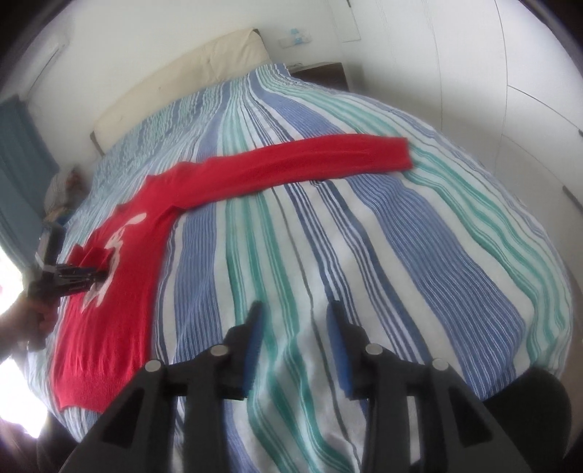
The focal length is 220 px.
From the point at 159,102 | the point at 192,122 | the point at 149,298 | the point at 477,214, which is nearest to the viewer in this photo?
the point at 477,214

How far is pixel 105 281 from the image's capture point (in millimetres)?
271

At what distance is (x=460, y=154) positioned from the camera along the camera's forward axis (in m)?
0.201

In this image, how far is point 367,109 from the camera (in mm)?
313

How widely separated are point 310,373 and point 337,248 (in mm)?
96

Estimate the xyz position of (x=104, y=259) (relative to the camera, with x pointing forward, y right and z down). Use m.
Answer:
(0.306, -0.351, 0.017)

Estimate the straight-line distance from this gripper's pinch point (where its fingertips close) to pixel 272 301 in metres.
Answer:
0.041

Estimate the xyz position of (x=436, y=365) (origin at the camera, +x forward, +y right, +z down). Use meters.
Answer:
(0.062, 0.052, 0.042)

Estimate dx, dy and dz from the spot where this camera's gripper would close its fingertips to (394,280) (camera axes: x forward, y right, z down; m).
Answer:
(0.012, 0.067, -0.016)

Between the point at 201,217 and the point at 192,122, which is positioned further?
the point at 192,122

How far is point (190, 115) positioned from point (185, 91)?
0.376m

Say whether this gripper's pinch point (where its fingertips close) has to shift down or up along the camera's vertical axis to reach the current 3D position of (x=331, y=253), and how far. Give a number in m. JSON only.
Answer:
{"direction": "up", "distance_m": 0.034}

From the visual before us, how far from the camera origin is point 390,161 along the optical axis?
222mm

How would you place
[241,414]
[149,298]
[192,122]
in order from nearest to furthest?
[241,414]
[149,298]
[192,122]

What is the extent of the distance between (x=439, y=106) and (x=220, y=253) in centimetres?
120.8

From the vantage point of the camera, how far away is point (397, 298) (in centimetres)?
13.3

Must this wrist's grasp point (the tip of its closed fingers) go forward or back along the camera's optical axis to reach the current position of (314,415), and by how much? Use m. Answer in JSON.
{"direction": "back", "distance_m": 0.023}

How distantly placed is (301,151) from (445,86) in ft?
3.304

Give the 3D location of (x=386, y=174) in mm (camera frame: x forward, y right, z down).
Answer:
(215, 98, -81)

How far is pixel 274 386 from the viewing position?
124 mm

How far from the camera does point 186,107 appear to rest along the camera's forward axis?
1149 millimetres

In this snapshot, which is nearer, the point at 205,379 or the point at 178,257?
the point at 205,379

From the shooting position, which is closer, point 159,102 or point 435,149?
point 435,149

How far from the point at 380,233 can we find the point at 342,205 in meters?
0.050

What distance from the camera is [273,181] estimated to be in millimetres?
262

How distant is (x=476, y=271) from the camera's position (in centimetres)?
12.0

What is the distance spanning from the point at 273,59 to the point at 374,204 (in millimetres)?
1890
